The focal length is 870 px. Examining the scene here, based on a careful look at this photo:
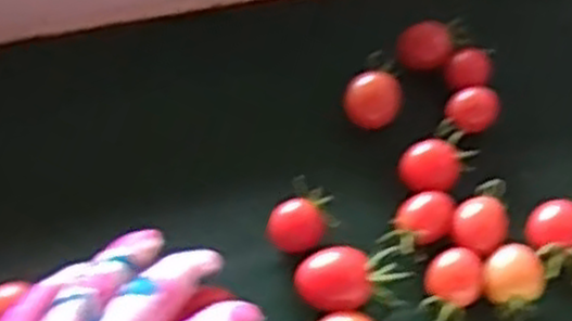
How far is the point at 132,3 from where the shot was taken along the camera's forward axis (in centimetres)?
46.9

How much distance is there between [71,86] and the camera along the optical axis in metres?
0.65

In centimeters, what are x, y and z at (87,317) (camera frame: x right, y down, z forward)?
(-7.5, 5.9, 33.4)

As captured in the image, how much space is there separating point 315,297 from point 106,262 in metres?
0.09

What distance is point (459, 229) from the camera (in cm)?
40.1

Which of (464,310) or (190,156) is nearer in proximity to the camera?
(464,310)

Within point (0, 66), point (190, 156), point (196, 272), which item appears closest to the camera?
point (196, 272)

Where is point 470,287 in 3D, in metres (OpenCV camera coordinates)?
(0.084, 0.058, 0.391)

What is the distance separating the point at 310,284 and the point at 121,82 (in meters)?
0.34

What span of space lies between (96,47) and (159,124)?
3.39 inches

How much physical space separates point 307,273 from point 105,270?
8.9cm

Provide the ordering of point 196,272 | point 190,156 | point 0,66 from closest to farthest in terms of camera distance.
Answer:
point 196,272 < point 0,66 < point 190,156

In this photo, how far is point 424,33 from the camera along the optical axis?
44.9cm

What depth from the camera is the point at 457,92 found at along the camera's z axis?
43.7 centimetres

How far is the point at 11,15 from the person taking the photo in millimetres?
451

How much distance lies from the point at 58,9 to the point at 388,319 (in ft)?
0.76

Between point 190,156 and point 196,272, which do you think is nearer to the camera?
point 196,272

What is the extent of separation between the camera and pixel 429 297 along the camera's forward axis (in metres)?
0.39

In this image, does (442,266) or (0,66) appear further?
(0,66)

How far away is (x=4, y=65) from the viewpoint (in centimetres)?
60.6

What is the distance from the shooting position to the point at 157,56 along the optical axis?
689 millimetres

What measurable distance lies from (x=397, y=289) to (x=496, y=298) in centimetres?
4.5

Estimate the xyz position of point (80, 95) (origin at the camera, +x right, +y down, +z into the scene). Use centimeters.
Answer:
(-15.3, -4.8, 65.6)
